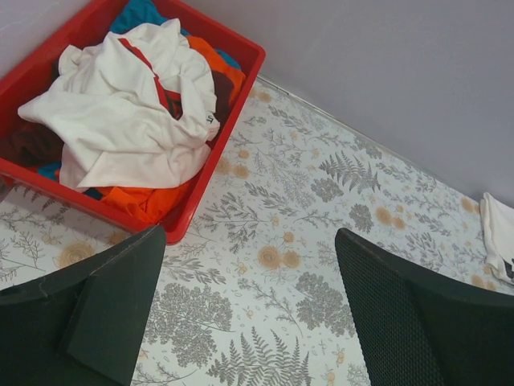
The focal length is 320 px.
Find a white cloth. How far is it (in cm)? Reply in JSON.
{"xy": [124, 141], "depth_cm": 41.4}
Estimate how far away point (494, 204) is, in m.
0.782
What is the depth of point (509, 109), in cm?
62.0
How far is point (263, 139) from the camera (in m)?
0.619
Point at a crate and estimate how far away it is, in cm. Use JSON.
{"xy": [29, 80], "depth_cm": 41.8}
